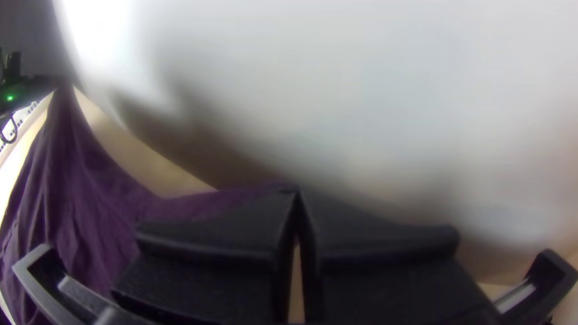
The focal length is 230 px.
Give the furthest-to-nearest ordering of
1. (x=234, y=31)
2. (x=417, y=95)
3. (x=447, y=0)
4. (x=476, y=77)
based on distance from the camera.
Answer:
(x=234, y=31) → (x=417, y=95) → (x=476, y=77) → (x=447, y=0)

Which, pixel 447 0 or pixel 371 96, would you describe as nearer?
pixel 447 0

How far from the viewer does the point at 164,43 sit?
0.934 feet

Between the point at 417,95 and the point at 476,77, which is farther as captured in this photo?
the point at 417,95

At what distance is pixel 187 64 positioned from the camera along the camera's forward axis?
29.7cm

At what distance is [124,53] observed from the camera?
0.367 meters

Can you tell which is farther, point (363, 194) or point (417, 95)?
point (363, 194)

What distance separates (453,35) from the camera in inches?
4.83

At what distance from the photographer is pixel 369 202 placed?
335 mm

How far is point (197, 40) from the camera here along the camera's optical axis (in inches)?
9.89

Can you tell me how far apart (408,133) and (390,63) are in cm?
7.9

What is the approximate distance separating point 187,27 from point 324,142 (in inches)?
9.29

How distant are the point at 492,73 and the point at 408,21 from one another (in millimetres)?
87

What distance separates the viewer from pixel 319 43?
188 mm

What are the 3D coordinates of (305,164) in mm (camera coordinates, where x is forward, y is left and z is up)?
(335, -24, -3)

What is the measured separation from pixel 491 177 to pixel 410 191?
4.45 inches

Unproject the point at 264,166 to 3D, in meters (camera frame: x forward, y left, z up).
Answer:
(0.392, 0.042, -0.007)

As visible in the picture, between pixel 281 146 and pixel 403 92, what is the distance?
0.622 ft

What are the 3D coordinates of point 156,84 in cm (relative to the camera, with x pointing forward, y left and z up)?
(38.1, 26.4, 14.5)

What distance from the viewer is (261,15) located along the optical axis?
189 mm

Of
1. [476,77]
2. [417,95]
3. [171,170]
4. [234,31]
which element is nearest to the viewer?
[476,77]

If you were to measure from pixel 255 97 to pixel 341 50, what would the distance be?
13.4 cm

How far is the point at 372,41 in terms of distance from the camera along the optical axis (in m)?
0.163
